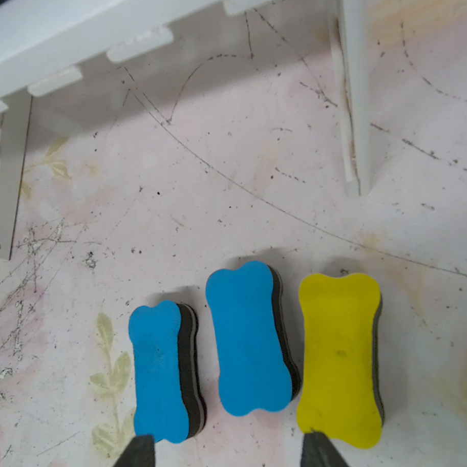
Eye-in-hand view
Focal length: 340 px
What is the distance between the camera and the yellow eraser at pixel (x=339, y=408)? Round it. Roughly 15 cm
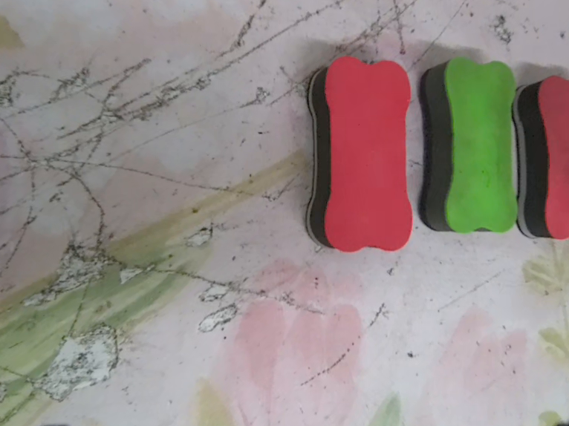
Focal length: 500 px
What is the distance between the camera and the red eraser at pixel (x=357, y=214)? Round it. Roughly 19 cm
